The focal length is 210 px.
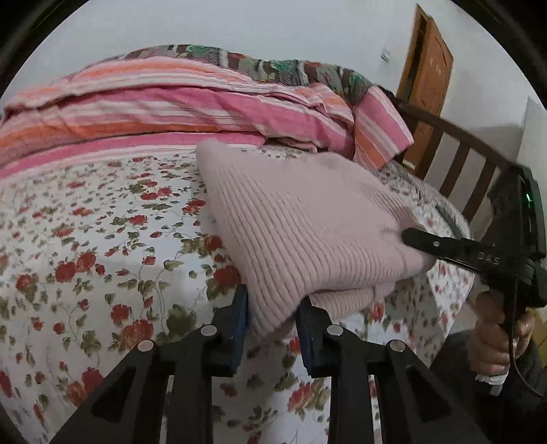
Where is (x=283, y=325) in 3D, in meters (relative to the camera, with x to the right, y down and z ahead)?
(0.007, 0.047, 0.105)

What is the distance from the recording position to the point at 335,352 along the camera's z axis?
0.069 meters

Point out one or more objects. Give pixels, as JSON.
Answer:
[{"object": "bed", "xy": [85, 239]}]

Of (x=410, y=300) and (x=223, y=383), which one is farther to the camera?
(x=410, y=300)

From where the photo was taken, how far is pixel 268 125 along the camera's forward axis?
0.467 meters

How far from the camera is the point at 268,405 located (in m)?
0.096

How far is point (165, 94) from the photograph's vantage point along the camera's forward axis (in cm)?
32.9

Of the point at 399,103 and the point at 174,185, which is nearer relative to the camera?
the point at 174,185

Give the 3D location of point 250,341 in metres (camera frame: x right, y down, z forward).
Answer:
(-0.012, 0.064, 0.117)

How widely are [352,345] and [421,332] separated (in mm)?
181

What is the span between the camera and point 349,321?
147 mm

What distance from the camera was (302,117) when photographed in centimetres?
49.3

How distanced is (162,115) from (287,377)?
49.4 cm

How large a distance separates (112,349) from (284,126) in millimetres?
549

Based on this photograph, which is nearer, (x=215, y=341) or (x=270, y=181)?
(x=215, y=341)

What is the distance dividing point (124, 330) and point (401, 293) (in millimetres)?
247

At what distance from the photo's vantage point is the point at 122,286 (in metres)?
0.113

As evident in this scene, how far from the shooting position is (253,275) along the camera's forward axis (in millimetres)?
113
